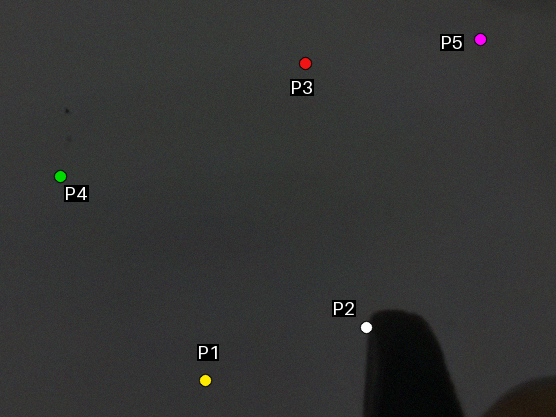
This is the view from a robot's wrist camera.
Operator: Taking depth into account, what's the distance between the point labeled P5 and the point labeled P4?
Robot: 10.9 inches
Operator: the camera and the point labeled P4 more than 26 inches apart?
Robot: No
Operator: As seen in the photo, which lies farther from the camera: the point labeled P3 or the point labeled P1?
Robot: The point labeled P3
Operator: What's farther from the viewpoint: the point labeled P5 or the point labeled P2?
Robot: The point labeled P5
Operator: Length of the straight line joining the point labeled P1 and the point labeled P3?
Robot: 8.3 inches
